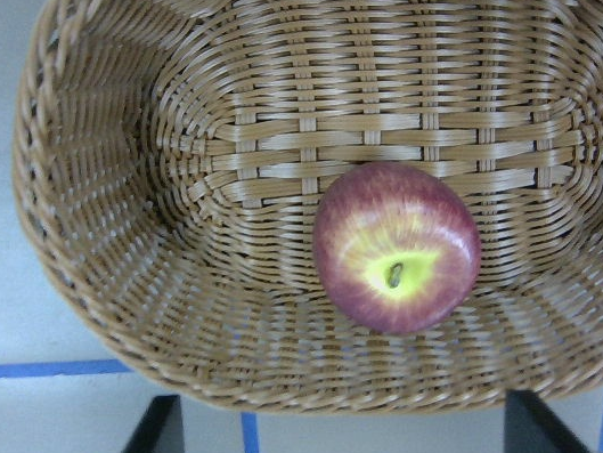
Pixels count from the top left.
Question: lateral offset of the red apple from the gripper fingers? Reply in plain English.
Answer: Maybe 0.030 m to the right.

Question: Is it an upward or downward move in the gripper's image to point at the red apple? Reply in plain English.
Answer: Shift up.

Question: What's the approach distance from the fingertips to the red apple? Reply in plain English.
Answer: About 0.079 m, forward only.

